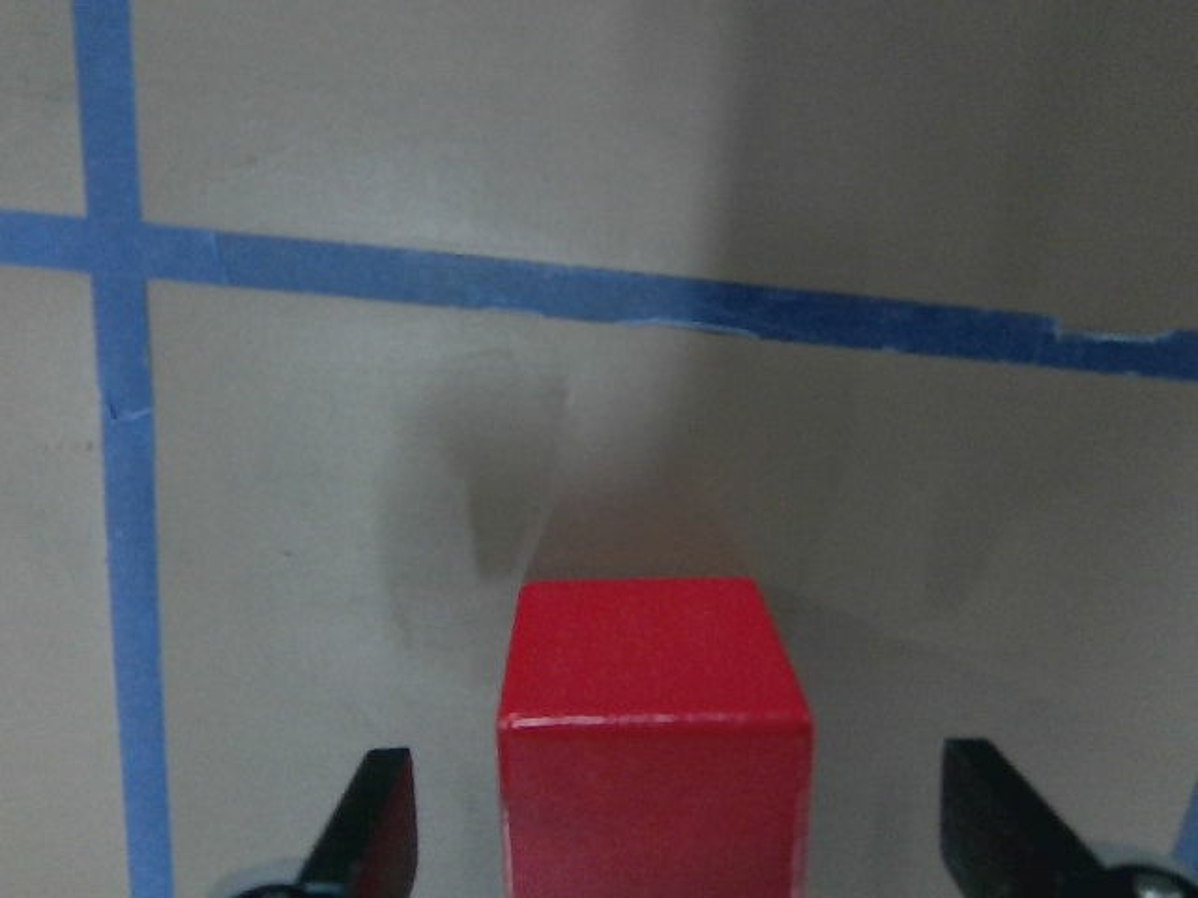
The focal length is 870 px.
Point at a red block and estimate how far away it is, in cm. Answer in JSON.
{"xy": [656, 721], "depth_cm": 13.7}
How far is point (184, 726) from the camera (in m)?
0.188
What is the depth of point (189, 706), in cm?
18.6
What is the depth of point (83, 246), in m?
0.158
